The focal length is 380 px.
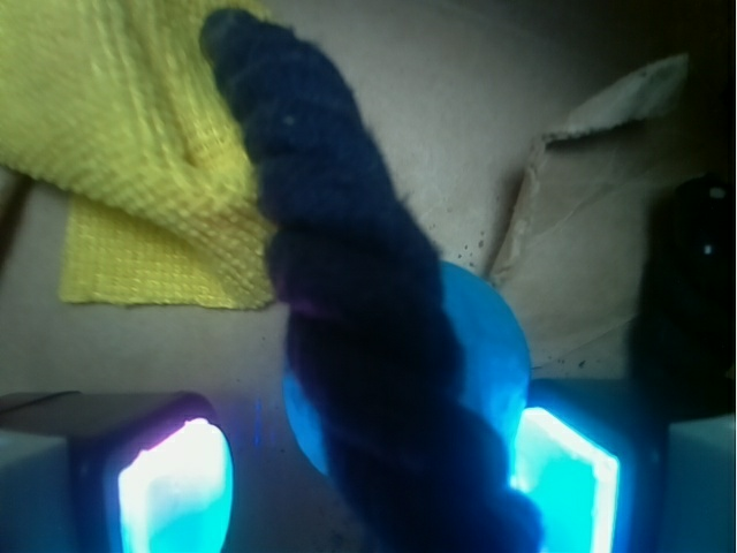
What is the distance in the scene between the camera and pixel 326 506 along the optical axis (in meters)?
0.080

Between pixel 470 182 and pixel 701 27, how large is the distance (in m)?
0.072

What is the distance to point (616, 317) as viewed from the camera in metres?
0.081

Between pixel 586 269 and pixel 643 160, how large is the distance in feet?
0.092

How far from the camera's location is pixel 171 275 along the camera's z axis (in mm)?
80

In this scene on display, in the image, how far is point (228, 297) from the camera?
8.0 cm

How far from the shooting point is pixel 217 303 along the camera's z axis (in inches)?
3.16

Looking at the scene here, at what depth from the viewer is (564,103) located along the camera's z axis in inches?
3.32

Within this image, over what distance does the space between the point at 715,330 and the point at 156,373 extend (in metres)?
0.117

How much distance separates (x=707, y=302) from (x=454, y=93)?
0.069m

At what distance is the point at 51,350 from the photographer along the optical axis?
80 millimetres

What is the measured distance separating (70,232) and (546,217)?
10.2cm

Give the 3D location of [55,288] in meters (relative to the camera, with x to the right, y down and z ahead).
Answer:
(-0.065, 0.001, 0.080)

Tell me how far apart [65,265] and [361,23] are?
85mm

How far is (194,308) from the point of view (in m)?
0.082

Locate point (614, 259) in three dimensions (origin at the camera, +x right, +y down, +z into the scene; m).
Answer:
(0.058, -0.005, 0.081)

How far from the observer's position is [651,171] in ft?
0.269

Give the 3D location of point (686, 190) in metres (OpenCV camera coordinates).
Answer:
(0.072, -0.019, 0.074)
